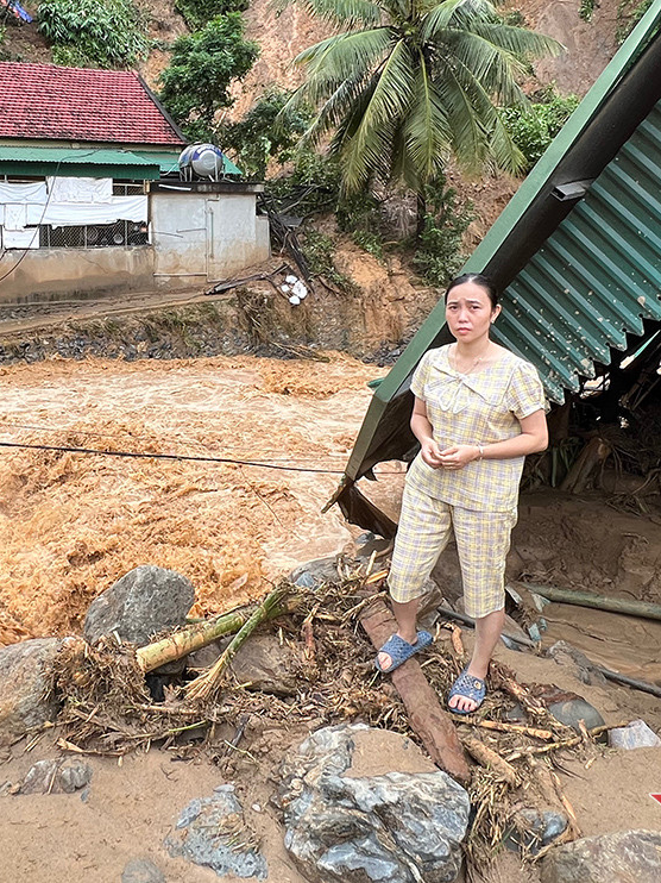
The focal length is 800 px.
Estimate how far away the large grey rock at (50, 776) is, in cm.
301.8
